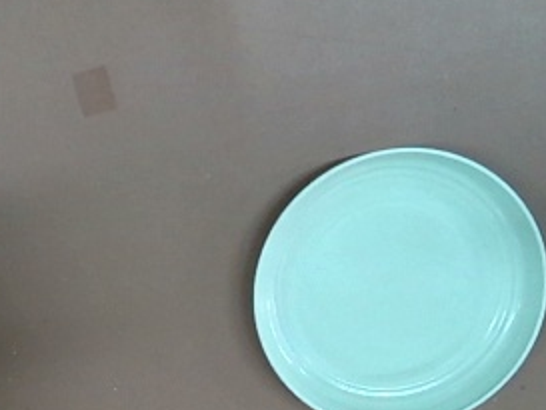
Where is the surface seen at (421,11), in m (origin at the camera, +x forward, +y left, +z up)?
(0.538, -0.095, 0.127)

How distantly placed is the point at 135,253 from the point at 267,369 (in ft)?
0.421

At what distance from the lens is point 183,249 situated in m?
0.541

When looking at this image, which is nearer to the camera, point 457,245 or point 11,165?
point 11,165

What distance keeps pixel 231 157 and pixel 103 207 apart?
9.5 cm

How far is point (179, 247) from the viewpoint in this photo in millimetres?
540

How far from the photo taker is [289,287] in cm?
54.6

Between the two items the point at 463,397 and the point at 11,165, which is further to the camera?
the point at 463,397

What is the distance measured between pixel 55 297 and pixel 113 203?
0.080m

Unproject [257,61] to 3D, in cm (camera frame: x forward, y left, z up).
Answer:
(52.7, 1.2, 9.6)

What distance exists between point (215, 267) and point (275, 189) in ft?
0.225

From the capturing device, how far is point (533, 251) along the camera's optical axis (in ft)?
1.832

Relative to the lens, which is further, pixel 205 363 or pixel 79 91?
pixel 205 363

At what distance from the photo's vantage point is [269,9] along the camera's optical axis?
1.717 feet

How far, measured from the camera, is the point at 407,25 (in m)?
0.538

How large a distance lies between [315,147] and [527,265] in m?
0.166

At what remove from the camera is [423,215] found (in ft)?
1.817

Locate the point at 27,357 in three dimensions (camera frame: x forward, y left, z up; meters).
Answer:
(0.538, 0.177, -0.110)

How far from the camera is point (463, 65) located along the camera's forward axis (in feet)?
1.796

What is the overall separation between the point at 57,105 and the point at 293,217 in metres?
0.177

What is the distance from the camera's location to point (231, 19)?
0.521m
